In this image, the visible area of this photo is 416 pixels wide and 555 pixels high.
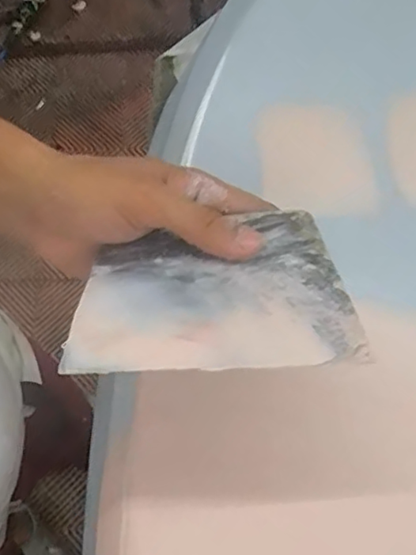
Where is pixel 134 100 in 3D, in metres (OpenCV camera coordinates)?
(-0.214, -0.510, 1.763)

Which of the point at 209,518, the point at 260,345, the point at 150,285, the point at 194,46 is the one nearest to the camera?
the point at 260,345

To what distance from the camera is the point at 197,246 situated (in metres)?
0.321

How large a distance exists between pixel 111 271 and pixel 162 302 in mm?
36

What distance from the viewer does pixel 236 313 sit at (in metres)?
0.302

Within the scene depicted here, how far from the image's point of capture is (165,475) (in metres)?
0.358

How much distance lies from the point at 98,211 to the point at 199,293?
6.7 cm

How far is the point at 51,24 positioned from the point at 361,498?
1.806m

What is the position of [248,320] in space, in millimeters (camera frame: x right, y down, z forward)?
(19, 21, 299)

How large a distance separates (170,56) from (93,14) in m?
1.335

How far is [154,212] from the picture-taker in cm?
31.1

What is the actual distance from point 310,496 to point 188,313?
137 mm

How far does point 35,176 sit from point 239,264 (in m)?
0.121

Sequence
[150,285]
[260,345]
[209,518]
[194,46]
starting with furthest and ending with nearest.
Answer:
[194,46], [209,518], [150,285], [260,345]

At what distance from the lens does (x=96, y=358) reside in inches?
11.32

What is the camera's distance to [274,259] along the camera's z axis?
32.2 cm

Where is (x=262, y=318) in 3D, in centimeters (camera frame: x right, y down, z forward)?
(2.6, 2.0, 30.0)

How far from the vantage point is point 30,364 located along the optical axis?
1.942 feet

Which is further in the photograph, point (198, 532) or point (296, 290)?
point (198, 532)

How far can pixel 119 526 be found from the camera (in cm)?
34.8

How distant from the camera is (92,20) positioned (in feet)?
6.077

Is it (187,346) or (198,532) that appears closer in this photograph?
(187,346)

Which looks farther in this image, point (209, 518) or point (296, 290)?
point (209, 518)
